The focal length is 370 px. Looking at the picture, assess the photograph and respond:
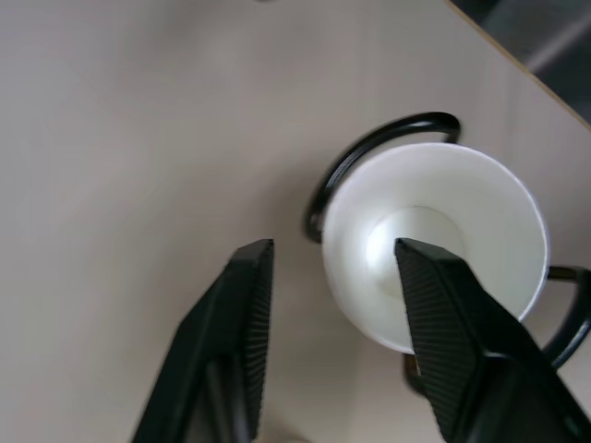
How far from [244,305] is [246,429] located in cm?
2.5

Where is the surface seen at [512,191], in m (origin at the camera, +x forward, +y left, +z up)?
(0.137, -0.083, 0.012)

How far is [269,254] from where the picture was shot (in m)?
0.095

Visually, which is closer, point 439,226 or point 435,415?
point 435,415

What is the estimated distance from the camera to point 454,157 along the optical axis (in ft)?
0.464

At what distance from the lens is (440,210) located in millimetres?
183

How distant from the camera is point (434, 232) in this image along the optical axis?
0.187 m

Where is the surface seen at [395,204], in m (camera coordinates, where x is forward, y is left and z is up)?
(0.185, -0.051, 0.009)

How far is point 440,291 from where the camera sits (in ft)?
0.238

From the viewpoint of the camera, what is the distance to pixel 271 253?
101 mm

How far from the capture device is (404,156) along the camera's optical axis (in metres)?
0.143

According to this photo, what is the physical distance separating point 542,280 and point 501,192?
37 millimetres

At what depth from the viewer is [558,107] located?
217 mm

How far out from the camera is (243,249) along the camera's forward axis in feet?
0.299

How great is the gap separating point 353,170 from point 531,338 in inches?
3.88

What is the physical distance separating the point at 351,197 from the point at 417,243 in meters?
0.059

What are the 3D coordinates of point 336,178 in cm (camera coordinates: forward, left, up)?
(14.7, -1.6, 1.8)

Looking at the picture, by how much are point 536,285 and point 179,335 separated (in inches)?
5.30
